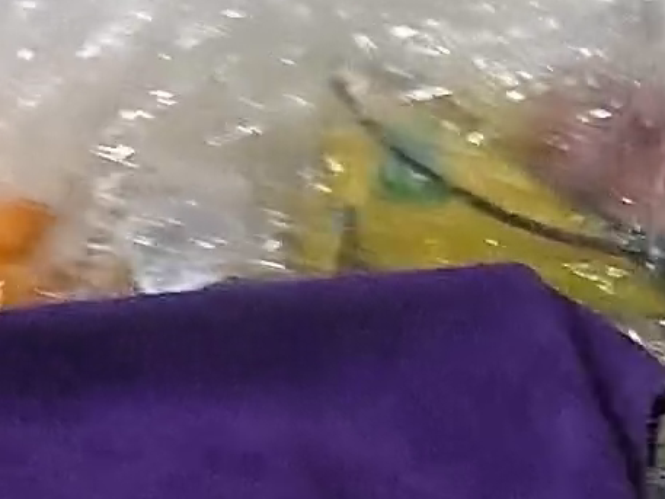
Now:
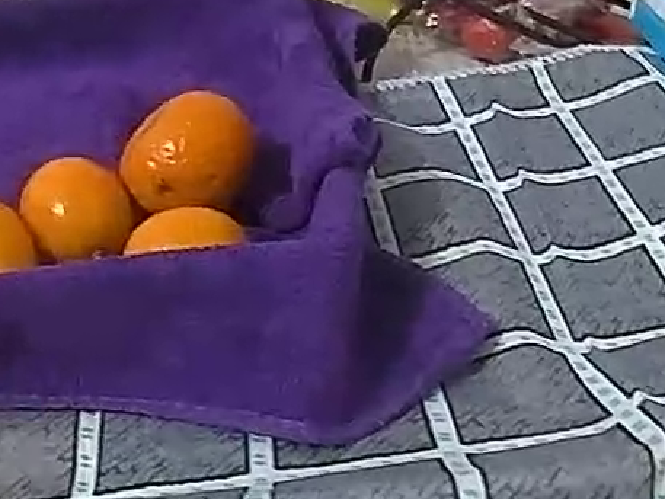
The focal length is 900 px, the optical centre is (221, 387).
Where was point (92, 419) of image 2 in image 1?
out of view
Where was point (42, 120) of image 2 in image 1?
out of view
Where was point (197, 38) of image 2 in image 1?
[412, 376]
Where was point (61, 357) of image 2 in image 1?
out of view
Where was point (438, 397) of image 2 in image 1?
out of view
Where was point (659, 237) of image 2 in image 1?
out of view
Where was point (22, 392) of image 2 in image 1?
out of view
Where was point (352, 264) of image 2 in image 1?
out of view
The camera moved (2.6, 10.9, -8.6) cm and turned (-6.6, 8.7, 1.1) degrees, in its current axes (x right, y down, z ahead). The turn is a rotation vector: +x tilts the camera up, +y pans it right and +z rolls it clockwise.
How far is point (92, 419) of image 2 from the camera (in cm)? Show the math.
Same point in image 1: out of view, so can't triangulate
Estimated depth ~ 22.1 cm
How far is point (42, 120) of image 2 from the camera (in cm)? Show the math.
Same point in image 1: out of view, so can't triangulate
Estimated depth ~ 33.1 cm
